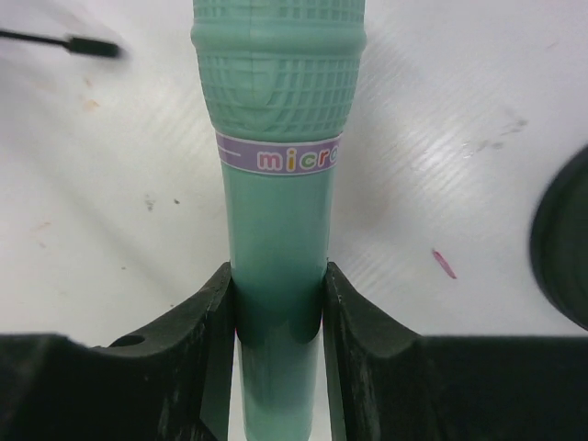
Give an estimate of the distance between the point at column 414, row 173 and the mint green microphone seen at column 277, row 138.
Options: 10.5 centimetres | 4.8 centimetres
10.5 centimetres

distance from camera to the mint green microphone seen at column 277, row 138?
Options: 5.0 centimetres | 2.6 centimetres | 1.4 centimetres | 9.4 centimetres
9.4 centimetres

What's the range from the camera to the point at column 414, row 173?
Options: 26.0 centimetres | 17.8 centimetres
17.8 centimetres

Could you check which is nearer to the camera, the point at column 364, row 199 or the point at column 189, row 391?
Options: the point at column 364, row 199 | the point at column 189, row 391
the point at column 189, row 391

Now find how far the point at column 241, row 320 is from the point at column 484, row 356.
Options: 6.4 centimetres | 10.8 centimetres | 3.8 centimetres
10.8 centimetres

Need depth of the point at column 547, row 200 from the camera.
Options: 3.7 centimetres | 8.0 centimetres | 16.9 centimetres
16.9 centimetres

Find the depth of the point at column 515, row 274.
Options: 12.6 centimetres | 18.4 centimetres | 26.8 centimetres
18.4 centimetres

